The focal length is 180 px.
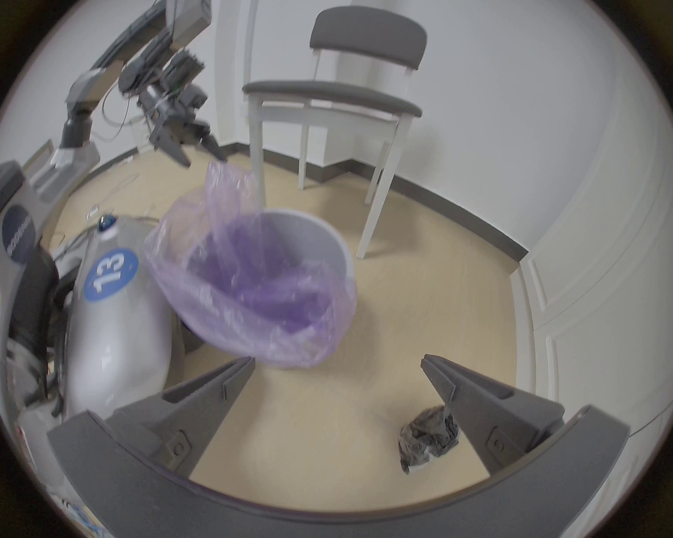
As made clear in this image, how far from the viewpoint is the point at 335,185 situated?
903 millimetres

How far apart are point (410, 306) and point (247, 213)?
0.462 meters

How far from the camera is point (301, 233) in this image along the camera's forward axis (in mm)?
304

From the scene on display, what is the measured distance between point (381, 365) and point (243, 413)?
30.9 cm

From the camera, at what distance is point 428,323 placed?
463 millimetres

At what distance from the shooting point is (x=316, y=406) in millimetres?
305

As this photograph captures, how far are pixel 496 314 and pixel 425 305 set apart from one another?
32.3cm

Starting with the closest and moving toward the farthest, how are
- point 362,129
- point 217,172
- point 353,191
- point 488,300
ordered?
point 217,172
point 362,129
point 488,300
point 353,191

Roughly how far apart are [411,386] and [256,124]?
27.58 inches

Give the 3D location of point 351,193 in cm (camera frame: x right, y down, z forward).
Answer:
(7.3, -38.2, 86.8)

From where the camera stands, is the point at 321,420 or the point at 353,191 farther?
the point at 353,191

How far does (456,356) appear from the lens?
0.406 meters

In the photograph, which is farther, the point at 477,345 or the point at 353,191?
the point at 353,191

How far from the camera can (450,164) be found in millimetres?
726

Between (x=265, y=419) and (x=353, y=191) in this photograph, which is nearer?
(x=265, y=419)

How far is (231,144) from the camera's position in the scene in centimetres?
101.2

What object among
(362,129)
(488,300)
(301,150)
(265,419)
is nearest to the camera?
(265,419)

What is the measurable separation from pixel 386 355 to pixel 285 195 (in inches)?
29.29

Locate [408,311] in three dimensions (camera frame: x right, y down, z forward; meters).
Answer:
(0.201, 0.116, 0.480)

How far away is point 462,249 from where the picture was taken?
2.394 feet

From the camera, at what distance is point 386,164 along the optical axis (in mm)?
357

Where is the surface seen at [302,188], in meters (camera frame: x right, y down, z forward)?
(-0.163, -0.389, 0.822)

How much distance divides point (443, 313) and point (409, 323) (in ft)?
0.440
